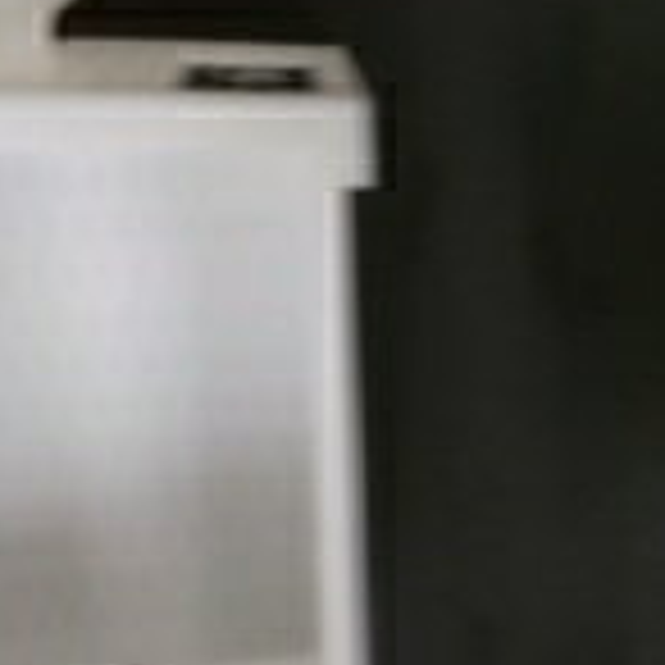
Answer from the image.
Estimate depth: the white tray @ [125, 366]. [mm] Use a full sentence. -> The camera is separated from the white tray @ [125, 366] by 157mm.
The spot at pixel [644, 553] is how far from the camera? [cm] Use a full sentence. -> The spot at pixel [644, 553] lies at roughly 17.3cm from the camera.
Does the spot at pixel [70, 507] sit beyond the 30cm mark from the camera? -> no
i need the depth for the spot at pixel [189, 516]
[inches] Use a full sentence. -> From the lens, the spot at pixel [189, 516] is about 6.5in away.
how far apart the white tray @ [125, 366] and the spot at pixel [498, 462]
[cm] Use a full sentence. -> distance from the white tray @ [125, 366] to the spot at pixel [498, 462] is roughly 8.4cm
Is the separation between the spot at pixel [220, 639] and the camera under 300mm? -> yes
